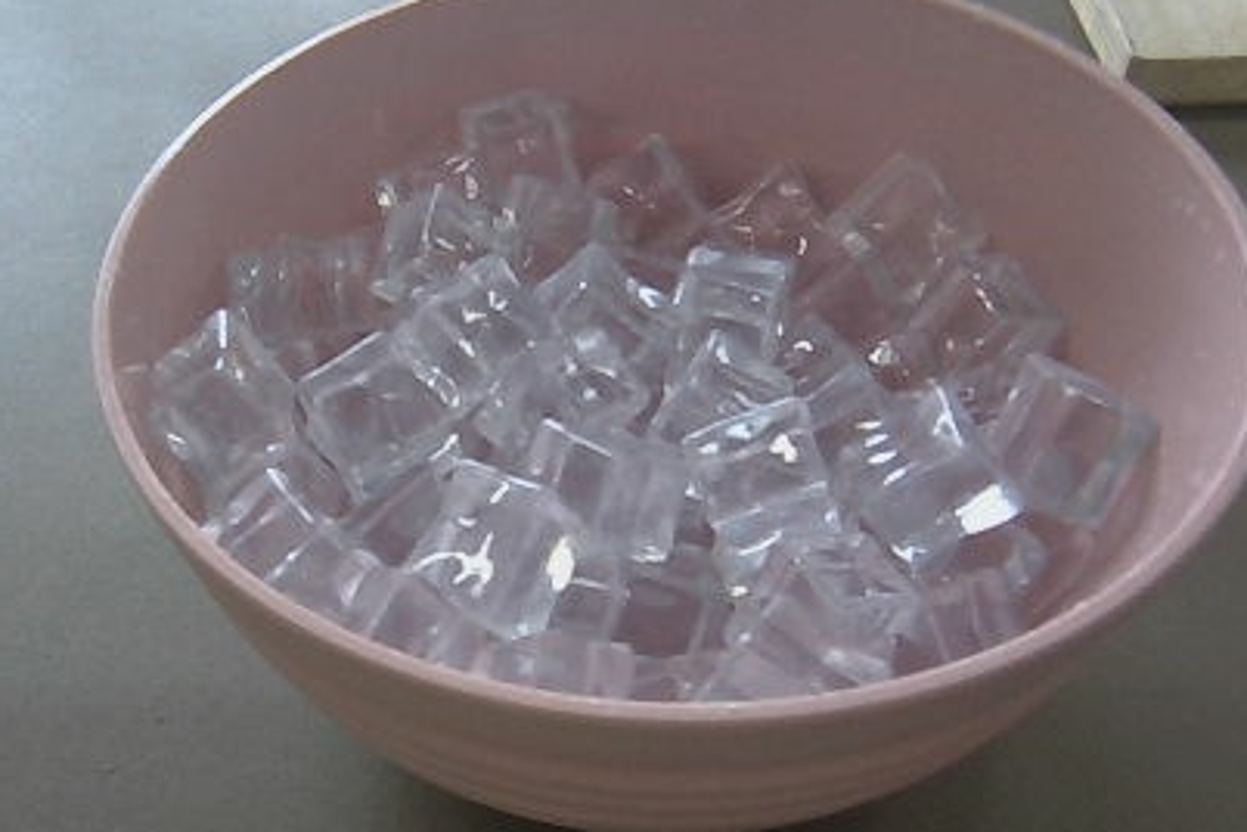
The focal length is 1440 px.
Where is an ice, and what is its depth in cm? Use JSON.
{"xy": [1071, 439], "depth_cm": 27.2}
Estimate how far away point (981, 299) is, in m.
0.30
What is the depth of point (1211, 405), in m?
0.24
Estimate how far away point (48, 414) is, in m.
0.38
